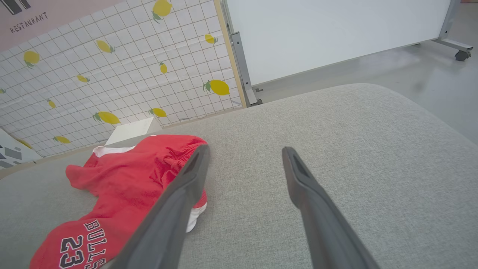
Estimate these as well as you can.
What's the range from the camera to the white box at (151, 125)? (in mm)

894 millimetres

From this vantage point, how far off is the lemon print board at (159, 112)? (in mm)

919 millimetres

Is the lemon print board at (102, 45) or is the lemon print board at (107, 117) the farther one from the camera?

The lemon print board at (107, 117)

